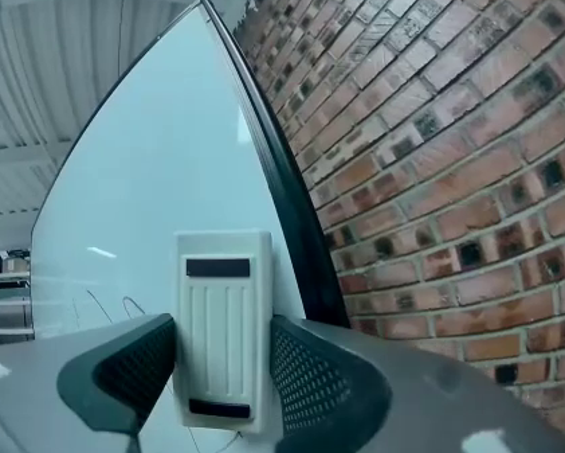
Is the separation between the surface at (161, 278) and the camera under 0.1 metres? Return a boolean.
False
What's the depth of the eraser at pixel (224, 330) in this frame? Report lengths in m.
Seen from the camera, the eraser at pixel (224, 330) lies at a depth of 0.089 metres.
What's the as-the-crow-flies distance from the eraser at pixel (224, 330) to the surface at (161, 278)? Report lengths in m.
The 3D distance between the eraser at pixel (224, 330) and the surface at (161, 278) comes to 0.099 metres.
